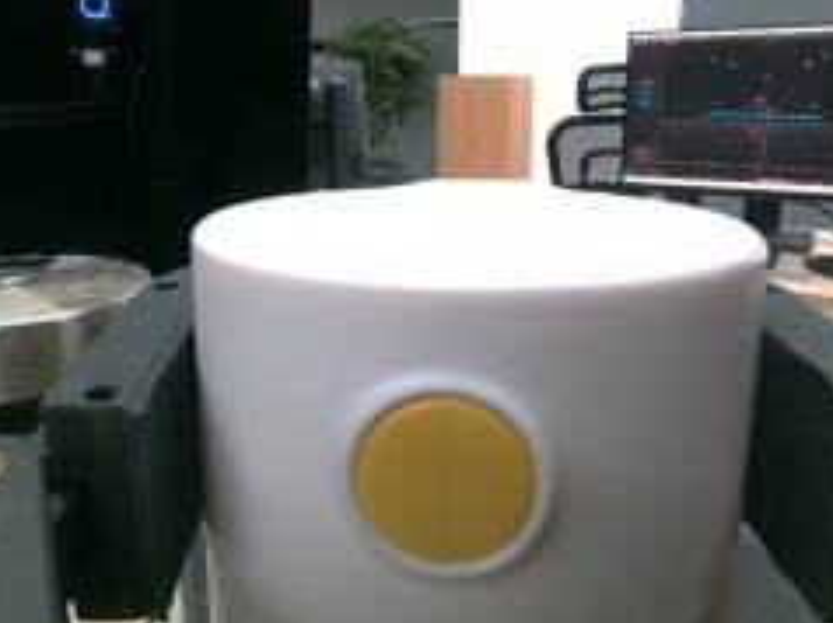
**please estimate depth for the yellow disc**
2.4 inches

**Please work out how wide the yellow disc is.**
0.6 inches

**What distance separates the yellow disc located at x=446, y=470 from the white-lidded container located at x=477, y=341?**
0.4 inches

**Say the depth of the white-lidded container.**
2.4 inches

